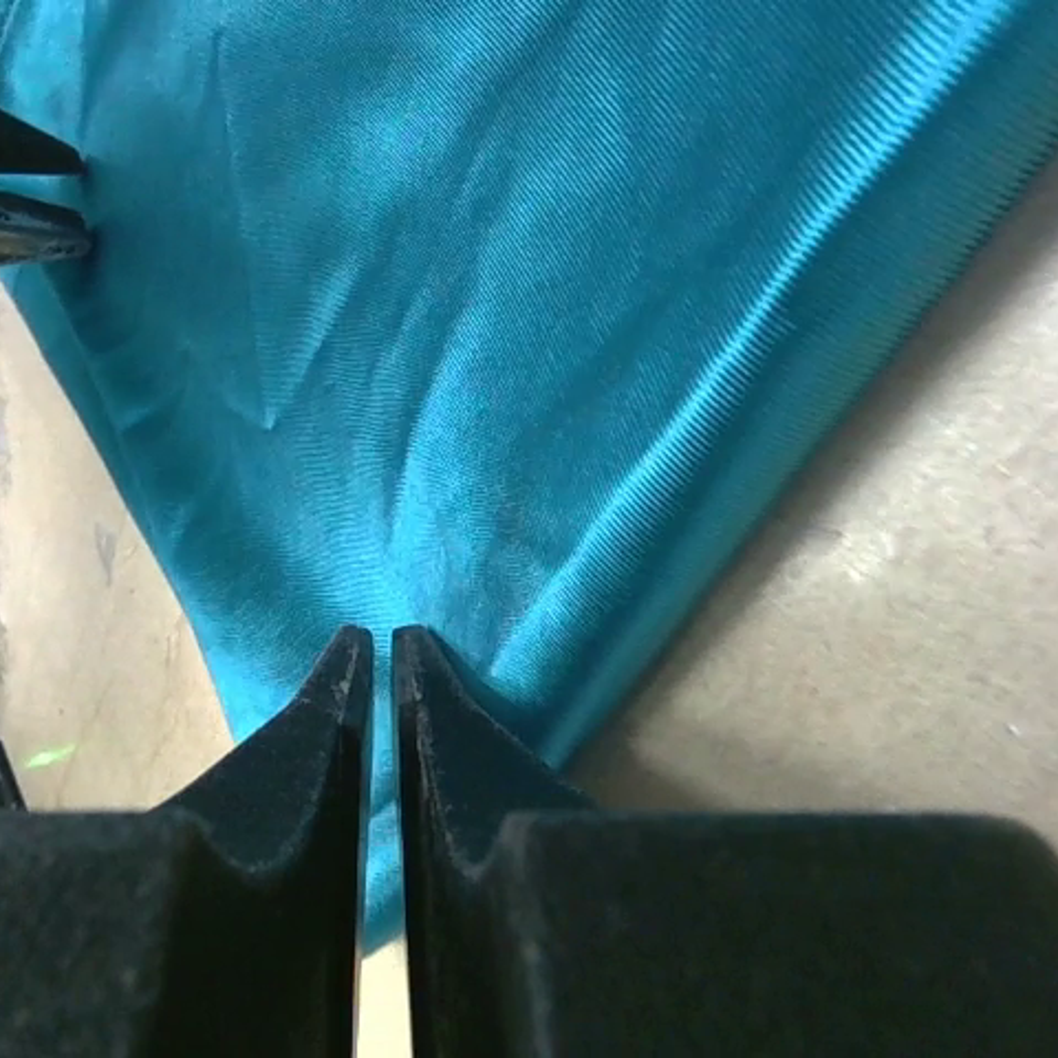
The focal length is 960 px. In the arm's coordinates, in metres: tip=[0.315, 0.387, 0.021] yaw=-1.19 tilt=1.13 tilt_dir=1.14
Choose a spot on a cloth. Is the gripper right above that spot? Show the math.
Cloth: pixel (534, 247)
Spot straight below the gripper: (423, 635)
Offset right in the image ≈ 0.027 m
Offset up in the image ≈ 0.057 m
Image right, in the arm's axes = (cos(yaw), sin(yaw)) = (cos(-1.19), sin(-1.19)) = (0.372, -0.928)
Image up, in the arm's axes = (-sin(yaw), cos(yaw)) = (0.928, 0.372)
Move = offset right × image right + offset up × image up = 0.027 × (0.372, -0.928) + 0.057 × (0.928, 0.372) = (0.063, -0.004) m
New position = tip + move = (0.315, 0.387) + (0.063, -0.004) = (0.378, 0.383) m
Distance to move = √(0.063² + (-0.004)²) = 0.063 m
Lined up (within 0.02 m)? 0.063 ≥ 0.02, so no
